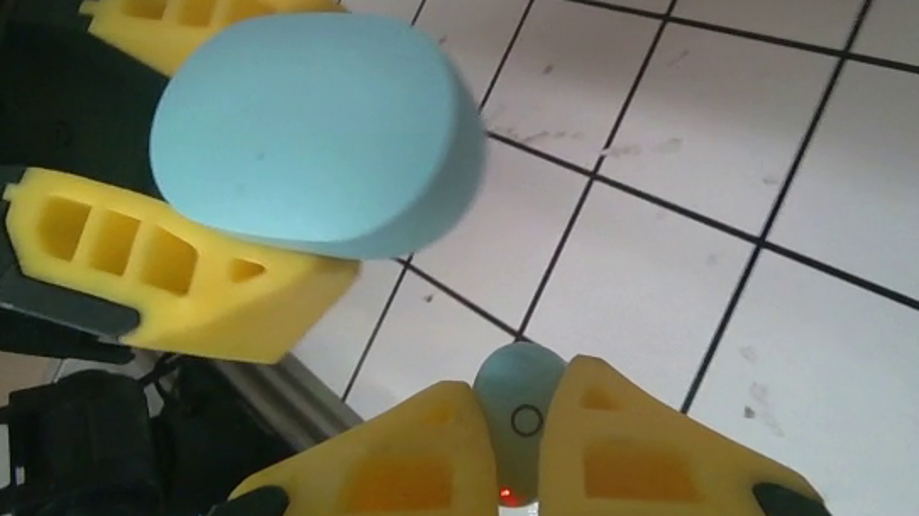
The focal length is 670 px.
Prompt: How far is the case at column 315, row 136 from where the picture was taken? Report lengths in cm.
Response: approximately 10.4 centimetres

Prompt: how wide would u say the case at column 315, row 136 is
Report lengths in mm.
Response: approximately 40 millimetres

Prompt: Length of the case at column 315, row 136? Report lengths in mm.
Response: approximately 59 millimetres

